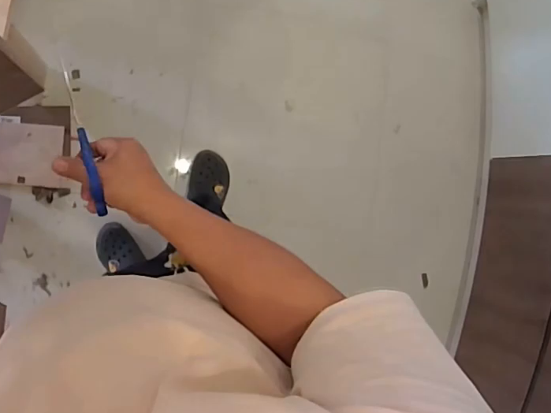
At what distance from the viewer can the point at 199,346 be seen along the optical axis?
336mm

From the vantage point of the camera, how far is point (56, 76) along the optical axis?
1.243 m

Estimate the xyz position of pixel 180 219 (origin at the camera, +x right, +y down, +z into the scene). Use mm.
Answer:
(-94, 13, 476)

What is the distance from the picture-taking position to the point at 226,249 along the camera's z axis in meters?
0.458

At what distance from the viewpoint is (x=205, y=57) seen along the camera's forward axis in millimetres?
1332

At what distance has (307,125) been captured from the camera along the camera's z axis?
142.0 cm

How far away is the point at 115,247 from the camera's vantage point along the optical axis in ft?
4.140

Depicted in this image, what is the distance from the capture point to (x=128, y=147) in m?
0.513

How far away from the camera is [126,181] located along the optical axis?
0.486 meters

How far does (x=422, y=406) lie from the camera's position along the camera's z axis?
247mm
